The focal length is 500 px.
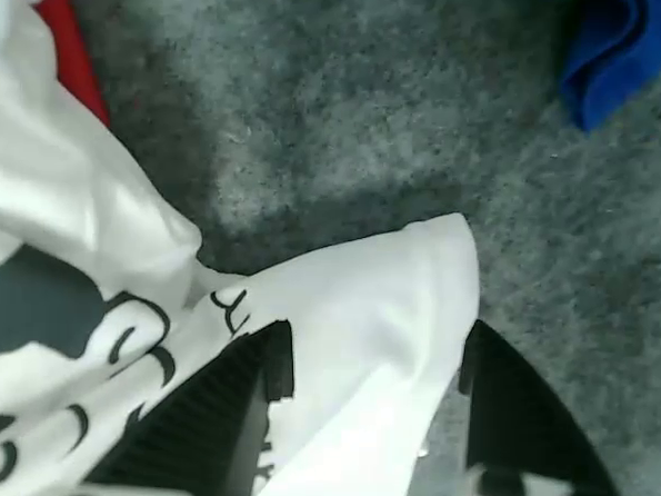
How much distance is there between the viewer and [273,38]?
13.3 cm

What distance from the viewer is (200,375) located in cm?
10.4

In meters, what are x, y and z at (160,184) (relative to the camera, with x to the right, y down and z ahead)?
(-0.050, -0.019, 0.148)

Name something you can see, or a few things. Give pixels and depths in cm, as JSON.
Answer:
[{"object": "white shirt", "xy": [80, 240], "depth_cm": 10.5}]

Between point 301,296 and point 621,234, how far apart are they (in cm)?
10.9

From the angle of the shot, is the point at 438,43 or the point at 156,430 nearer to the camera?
the point at 156,430

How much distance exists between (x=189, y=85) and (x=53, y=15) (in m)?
0.03

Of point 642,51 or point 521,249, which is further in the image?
point 521,249

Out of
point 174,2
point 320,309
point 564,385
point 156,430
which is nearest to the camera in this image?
point 156,430

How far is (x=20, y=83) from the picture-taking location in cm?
9.9

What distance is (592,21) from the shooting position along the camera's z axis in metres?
0.13

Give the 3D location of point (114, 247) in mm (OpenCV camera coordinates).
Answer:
(-49, 0, 113)

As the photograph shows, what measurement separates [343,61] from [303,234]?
52mm

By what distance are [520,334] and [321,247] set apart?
82mm

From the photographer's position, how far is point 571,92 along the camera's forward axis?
0.14 meters

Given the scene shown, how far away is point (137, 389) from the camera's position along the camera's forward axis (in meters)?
0.12

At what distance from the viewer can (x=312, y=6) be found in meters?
0.13

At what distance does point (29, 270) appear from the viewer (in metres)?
0.10
